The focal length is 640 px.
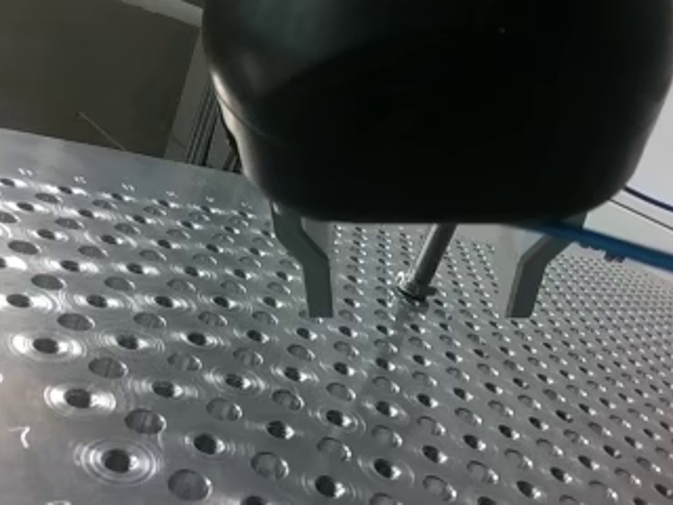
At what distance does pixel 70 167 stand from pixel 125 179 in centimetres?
2.2

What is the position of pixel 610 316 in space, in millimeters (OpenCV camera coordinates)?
(176, 41, 400)

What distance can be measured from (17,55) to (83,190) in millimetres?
2281

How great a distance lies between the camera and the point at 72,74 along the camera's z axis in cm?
236.0

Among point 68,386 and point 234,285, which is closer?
point 68,386

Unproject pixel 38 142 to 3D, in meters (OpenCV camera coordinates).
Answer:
(-0.126, -0.047, 0.282)

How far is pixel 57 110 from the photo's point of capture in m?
2.39

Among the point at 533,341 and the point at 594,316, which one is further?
the point at 594,316

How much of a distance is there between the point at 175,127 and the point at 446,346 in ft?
8.52

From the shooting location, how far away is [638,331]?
0.39 metres

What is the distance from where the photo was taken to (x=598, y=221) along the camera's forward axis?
3.844ft

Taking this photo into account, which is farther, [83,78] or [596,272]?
[83,78]

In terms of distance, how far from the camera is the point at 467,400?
0.683 ft

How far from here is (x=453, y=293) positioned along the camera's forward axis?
0.31 meters

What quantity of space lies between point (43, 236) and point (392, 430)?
0.12 metres

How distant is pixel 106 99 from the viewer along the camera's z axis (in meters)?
2.48

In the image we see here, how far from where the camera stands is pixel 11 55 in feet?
7.25

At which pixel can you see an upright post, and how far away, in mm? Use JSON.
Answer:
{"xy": [427, 257], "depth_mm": 281}
